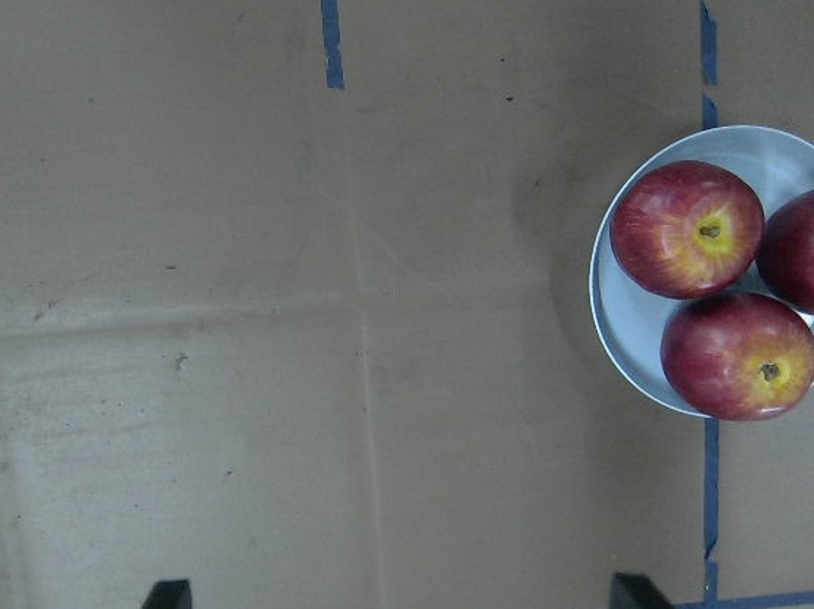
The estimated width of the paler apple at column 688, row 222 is 76 mm.
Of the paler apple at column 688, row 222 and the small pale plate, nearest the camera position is the paler apple.
